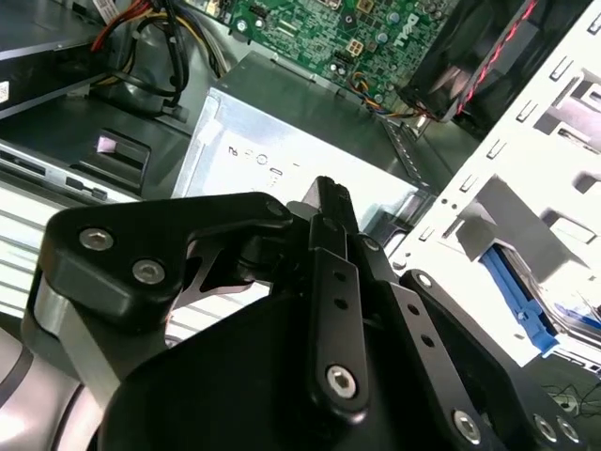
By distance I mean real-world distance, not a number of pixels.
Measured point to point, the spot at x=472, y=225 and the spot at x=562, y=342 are fifteen centimetres apart.
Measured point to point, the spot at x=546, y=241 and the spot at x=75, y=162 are thirty-five centimetres apart.
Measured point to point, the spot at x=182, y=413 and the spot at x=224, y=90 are eighteen centimetres apart.
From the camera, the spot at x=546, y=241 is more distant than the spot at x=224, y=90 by nine centimetres.
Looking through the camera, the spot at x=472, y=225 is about forty-one centimetres away.
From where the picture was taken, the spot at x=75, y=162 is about twenty-five centimetres away.
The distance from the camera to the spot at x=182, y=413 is six centimetres.
